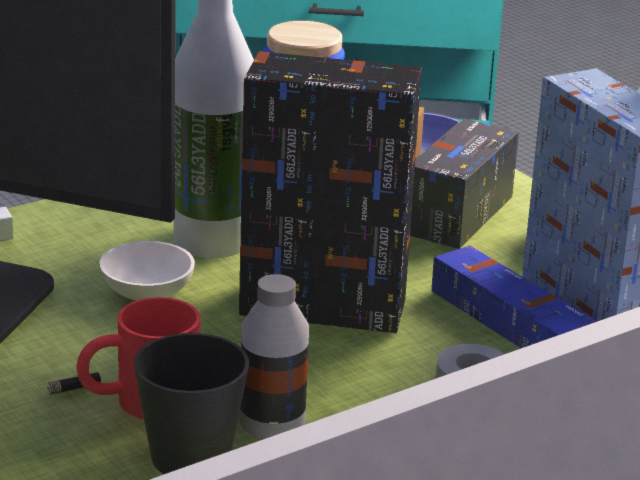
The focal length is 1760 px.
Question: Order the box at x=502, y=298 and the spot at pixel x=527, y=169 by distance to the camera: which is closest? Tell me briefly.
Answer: The box at x=502, y=298 is closest.

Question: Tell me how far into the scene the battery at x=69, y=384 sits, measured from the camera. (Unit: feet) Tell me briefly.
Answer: It's about 4.8 feet away.

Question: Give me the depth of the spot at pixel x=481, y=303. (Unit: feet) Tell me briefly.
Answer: 5.3 feet from the camera.

